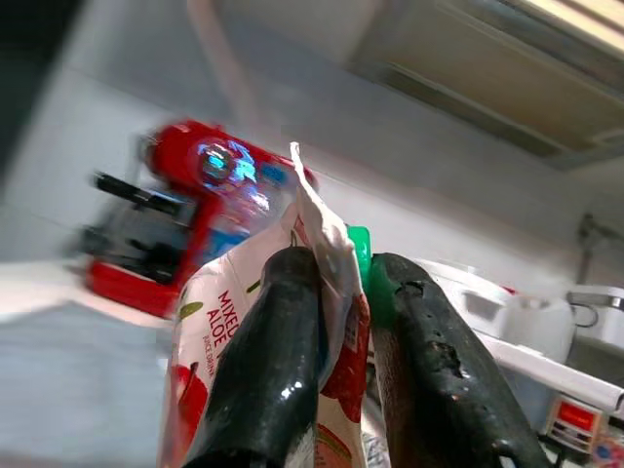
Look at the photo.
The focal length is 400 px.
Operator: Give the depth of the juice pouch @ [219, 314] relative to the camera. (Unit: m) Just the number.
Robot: 0.143
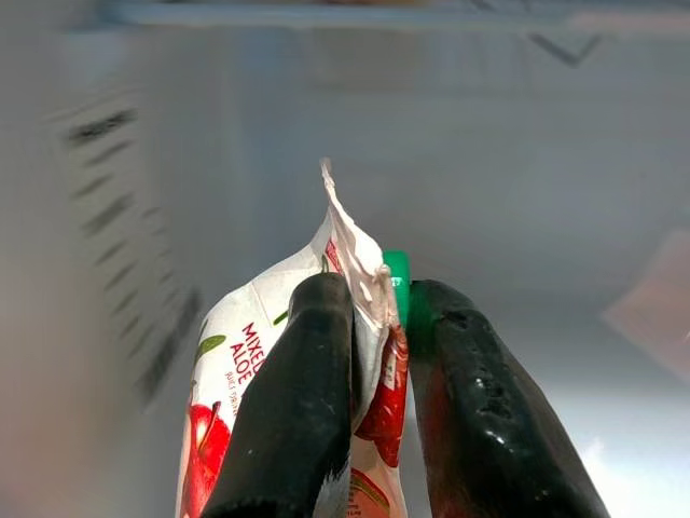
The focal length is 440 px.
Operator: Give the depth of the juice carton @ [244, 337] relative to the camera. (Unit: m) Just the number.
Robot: 0.128
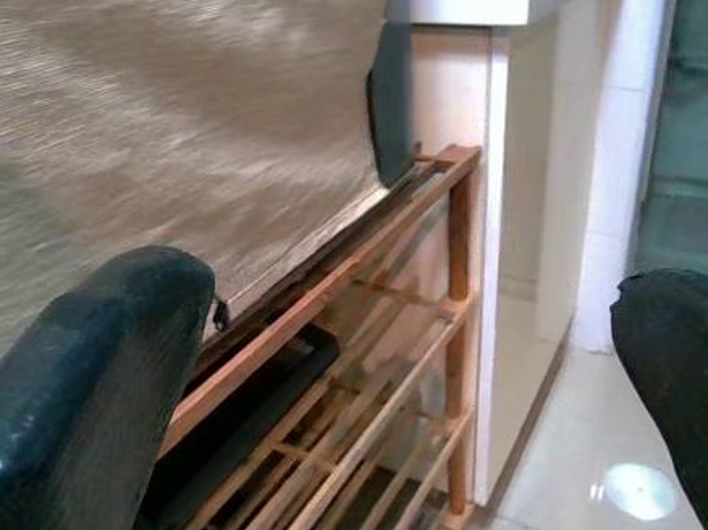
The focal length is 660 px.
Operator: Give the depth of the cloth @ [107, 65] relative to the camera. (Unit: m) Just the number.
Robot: 0.286
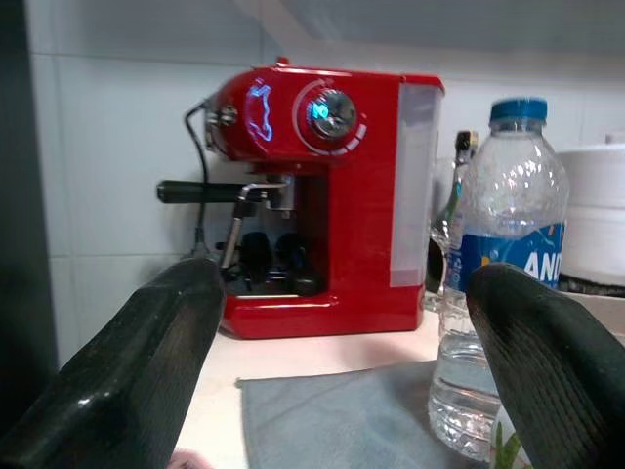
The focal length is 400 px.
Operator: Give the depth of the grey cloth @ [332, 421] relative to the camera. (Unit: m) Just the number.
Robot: 0.270
